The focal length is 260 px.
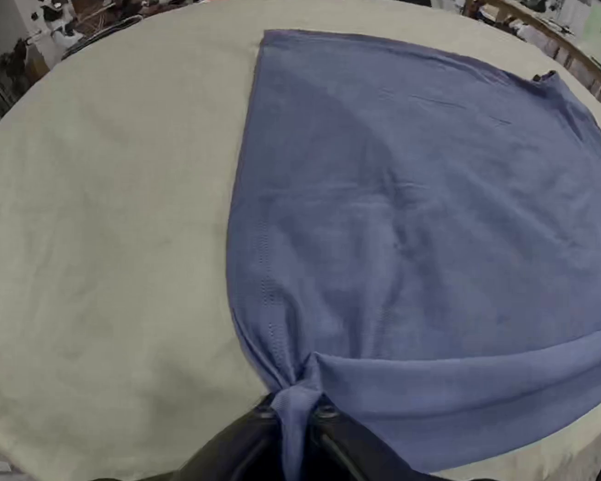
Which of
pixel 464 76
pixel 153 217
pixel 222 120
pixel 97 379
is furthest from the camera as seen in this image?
pixel 464 76

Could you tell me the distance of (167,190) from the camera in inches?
6.12

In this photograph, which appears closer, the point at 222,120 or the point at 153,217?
the point at 153,217

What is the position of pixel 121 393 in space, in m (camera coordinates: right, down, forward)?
(-0.098, 0.079, 0.103)

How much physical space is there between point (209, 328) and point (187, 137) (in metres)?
0.142

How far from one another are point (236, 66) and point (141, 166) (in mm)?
160

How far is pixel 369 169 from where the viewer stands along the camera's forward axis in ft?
0.569

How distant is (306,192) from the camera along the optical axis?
0.532 ft

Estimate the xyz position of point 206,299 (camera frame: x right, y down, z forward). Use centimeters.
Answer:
(-4.9, 3.0, 12.9)

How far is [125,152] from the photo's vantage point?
176mm

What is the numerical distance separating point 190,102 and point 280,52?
0.132 metres

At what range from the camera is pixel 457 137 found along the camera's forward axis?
0.200 metres

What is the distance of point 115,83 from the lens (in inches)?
10.08

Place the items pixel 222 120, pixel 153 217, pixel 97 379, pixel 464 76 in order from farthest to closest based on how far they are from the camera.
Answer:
pixel 464 76 > pixel 222 120 > pixel 153 217 > pixel 97 379

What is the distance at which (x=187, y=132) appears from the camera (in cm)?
18.3

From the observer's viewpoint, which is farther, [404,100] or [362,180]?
[404,100]

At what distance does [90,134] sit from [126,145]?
0.075 m

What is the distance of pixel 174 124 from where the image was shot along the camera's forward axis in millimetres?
190

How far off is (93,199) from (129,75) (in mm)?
237

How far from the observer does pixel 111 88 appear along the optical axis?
249mm

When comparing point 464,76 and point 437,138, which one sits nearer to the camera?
point 437,138

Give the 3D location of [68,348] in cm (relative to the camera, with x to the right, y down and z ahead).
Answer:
(-14.3, 6.1, 10.9)

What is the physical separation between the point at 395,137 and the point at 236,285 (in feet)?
0.521
